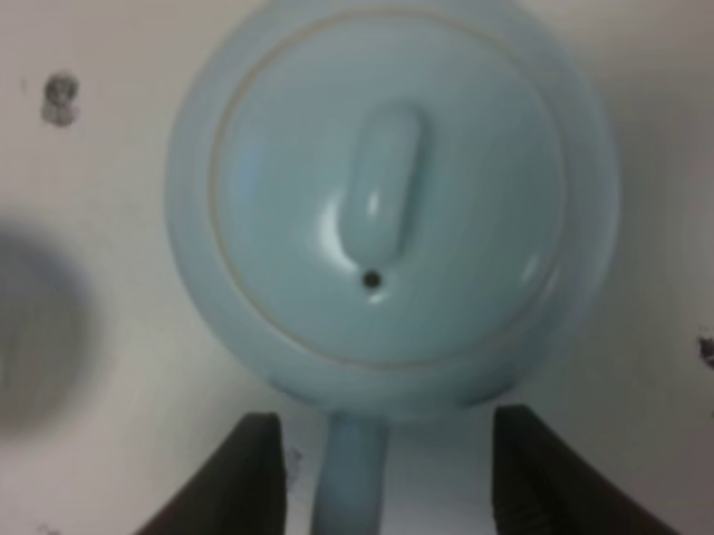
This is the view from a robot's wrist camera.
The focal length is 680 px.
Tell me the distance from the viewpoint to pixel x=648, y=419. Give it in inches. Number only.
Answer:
6.4
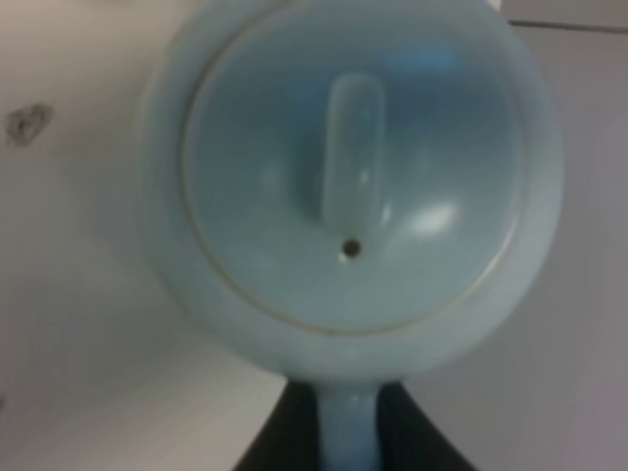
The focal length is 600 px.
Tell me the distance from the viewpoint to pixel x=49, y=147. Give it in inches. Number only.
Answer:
6.5
